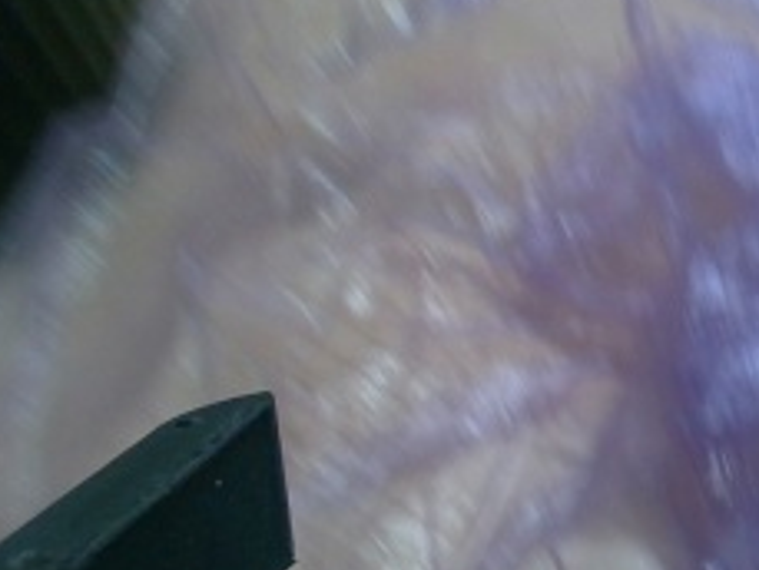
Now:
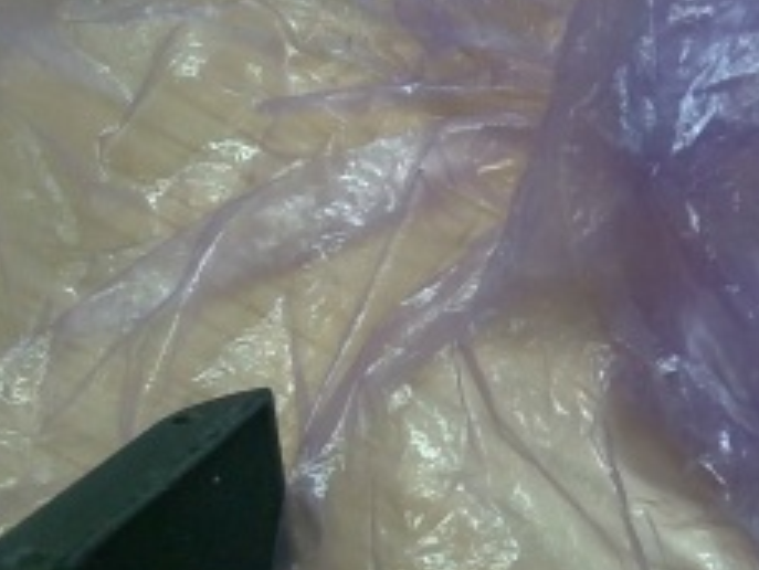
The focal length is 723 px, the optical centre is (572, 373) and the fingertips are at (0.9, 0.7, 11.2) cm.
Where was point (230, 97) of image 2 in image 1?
[387, 326]
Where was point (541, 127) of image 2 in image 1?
[624, 366]
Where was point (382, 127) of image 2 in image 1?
[501, 354]
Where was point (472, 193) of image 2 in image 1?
[569, 417]
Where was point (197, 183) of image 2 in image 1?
[359, 398]
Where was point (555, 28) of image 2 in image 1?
[636, 274]
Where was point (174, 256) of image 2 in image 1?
[343, 458]
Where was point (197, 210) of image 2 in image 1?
[360, 420]
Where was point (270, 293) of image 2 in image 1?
[410, 491]
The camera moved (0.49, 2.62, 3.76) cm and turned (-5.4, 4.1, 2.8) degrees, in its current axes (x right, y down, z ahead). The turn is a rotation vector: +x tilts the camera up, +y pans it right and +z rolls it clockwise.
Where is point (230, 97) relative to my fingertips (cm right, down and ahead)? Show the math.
In image 1: (387, 326)
Lens distortion: small
Corrected for the turn = (387, 326) rotated by (5.4, -4.1, -2.8) degrees = (325, 266)
Disparity in y = 266 - 97 = 169 px
Pixels from centre = 266 - 373 = -107 px
Depth = (focal length * move down - pixels from centre * move ahead) / disparity = (723 * 2.62 - (-107) * 3.76) / 169 = (1894.26 - (-402.32)) / 169 = 2296.58 / 169 = 13.6 cm
Right of the camera = (x - centre x) * depth / focal length = (230 - 572) * 13.6 / 723 = -6.4 cm
Down from the camera = (y - centre y) * depth / focal length = (97 - 373) * 13.6 / 723 = -5.2 cm
From the fingertips = (right, down, depth) - fingertips = (-6.4, -5.2, 13.6) - (0.9, 0.7, 11.2) = (-7.3, -5.9, 2.4) cm
Would the fingertips close on that exact spot? no
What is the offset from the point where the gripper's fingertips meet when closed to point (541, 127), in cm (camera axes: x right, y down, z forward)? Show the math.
In image 1: (624, 366)
Lens distortion: small
Corrected for the turn = (624, 366) rotated by (5.4, -4.1, -2.8) degrees = (570, 296)
Disparity in y = 296 - 127 = 169 px
Pixels from centre = 296 - 373 = -77 px
Depth = (focal length * move down - pixels from centre * move ahead) / disparity = (723 * 2.62 - (-77) * 3.76) / 169 = (1894.26 - (-289.52)) / 169 = 2183.78 / 169 = 12.9 cm
Right of the camera = (x - centre x) * depth / focal length = (541 - 572) * 12.9 / 723 = -0.6 cm
Down from the camera = (y - centre y) * depth / focal length = (127 - 373) * 12.9 / 723 = -4.4 cm
From the fingertips = (right, down, depth) - fingertips = (-0.6, -4.4, 12.9) - (0.9, 0.7, 11.2) = (-1.5, -5.1, 1.7) cm
Would the fingertips close on that exact spot? no
